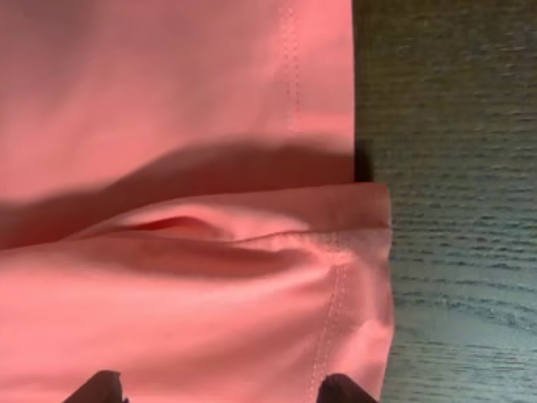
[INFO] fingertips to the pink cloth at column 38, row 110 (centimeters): 11.0
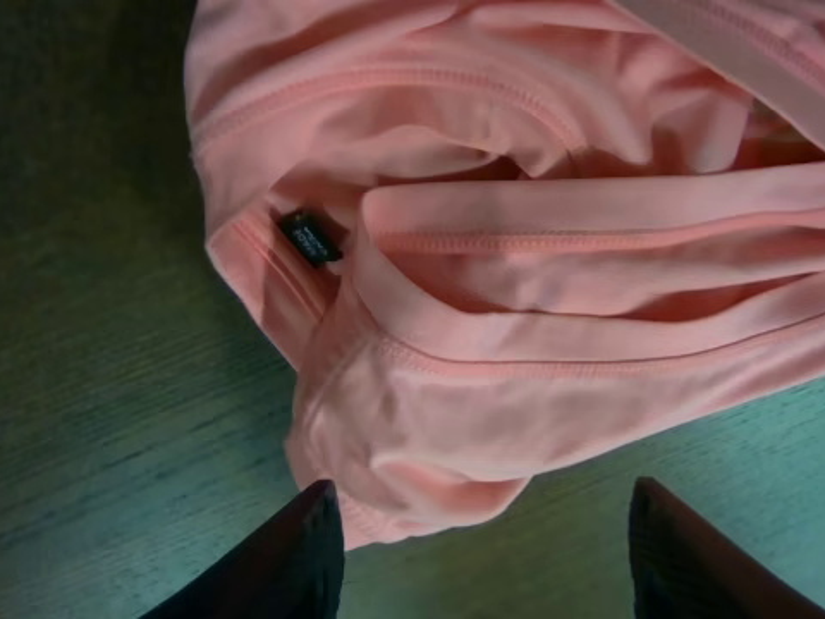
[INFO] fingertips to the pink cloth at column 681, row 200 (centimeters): 11.5
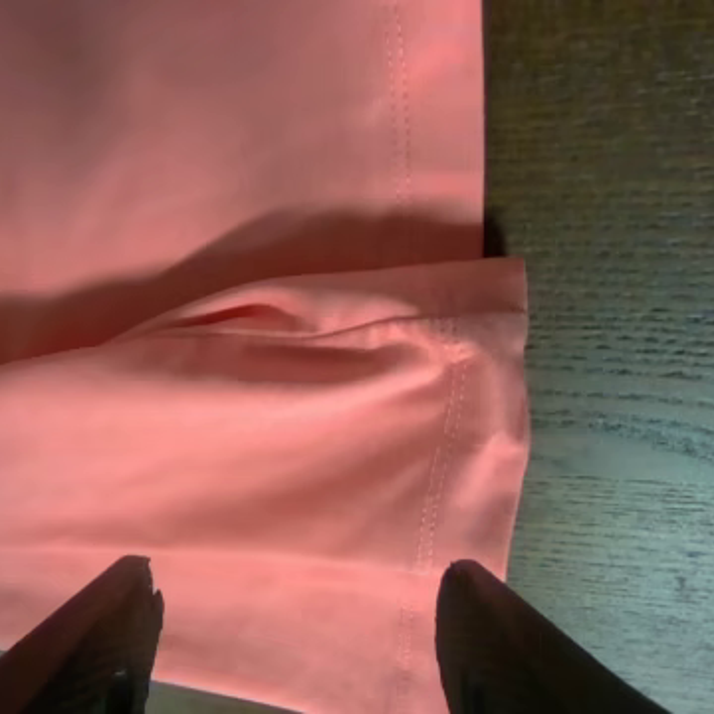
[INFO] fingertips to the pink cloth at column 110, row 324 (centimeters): 9.5
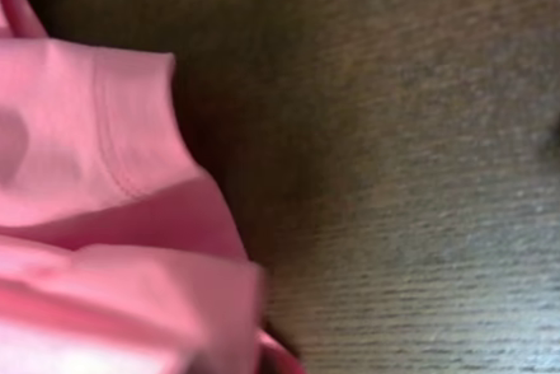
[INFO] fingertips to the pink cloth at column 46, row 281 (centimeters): 5.8
